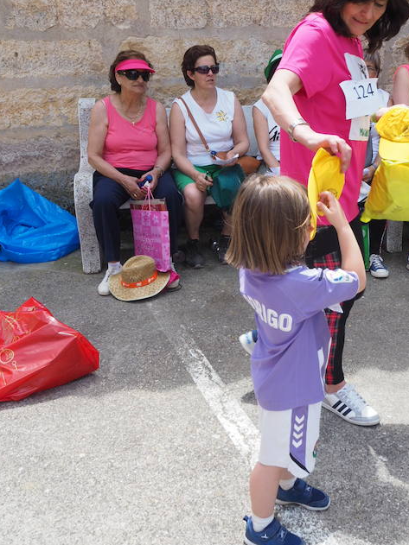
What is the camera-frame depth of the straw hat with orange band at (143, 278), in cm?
399.2
